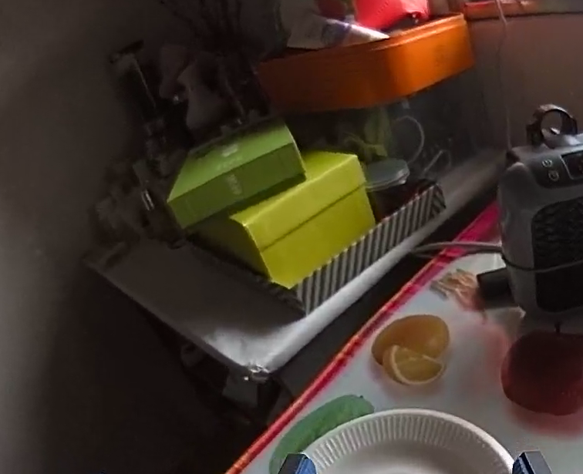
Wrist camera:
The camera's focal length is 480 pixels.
From the camera's point of view, is the spot at pixel column 205, row 59 more than 400 mm away?
yes

the camera and the spot at pixel column 459, row 209 less than 930 mm apart?
yes

Has the spot at pixel column 129, row 374 got more than 700 mm of space between it and the camera?
yes

Which is closer: the spot at pixel column 153, row 425, the spot at pixel column 54, row 89?
the spot at pixel column 54, row 89

